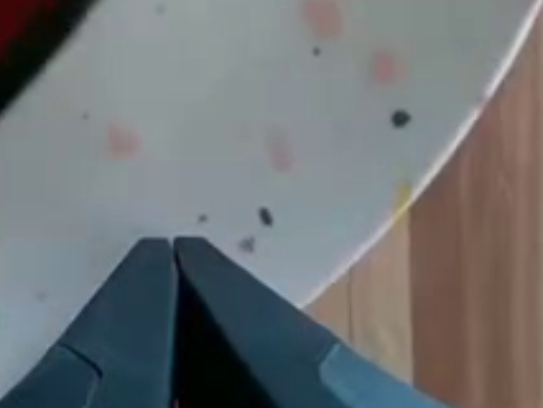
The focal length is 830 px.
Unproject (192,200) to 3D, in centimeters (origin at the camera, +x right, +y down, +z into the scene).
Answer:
(-1.1, -0.1, 10.9)

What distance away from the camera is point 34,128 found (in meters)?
0.104

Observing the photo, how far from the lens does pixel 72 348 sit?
7.3cm

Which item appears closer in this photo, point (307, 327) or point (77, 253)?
point (307, 327)

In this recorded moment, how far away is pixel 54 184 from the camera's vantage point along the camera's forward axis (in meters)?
0.105

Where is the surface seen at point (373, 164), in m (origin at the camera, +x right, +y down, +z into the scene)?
(0.012, -0.005, 0.111)

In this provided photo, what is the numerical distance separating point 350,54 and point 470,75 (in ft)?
0.050

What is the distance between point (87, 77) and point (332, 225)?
37mm

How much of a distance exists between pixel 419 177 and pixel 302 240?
1.7 centimetres

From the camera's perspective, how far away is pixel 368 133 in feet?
0.365

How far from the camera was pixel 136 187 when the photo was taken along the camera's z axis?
107 millimetres

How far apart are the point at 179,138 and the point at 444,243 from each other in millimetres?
37

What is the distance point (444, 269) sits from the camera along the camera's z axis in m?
0.115

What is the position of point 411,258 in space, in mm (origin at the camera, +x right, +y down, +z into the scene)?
(17, 7, 114)

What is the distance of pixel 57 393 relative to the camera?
0.212 ft

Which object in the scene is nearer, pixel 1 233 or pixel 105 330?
pixel 105 330

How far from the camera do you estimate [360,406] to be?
68mm

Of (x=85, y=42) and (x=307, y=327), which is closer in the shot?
(x=307, y=327)

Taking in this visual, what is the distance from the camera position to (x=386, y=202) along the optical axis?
112 mm

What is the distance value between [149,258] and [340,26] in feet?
0.130

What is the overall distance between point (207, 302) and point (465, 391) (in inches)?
1.81
